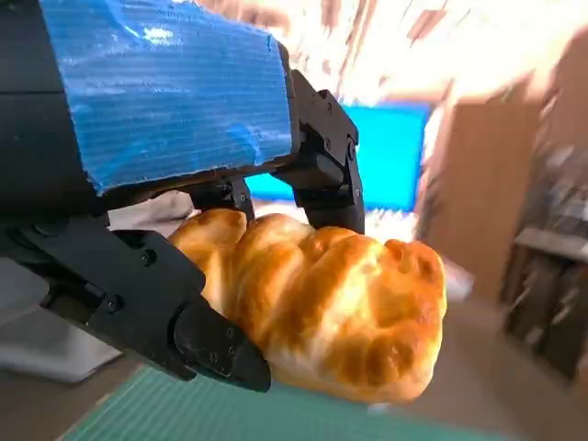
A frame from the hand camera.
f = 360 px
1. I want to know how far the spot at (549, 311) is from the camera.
Around 2.37 m.
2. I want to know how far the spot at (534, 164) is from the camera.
Around 3.17 m.
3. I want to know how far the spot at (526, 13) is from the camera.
Around 3.34 m.
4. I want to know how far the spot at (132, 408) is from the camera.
Around 0.32 m.
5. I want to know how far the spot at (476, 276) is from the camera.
Around 3.53 m.
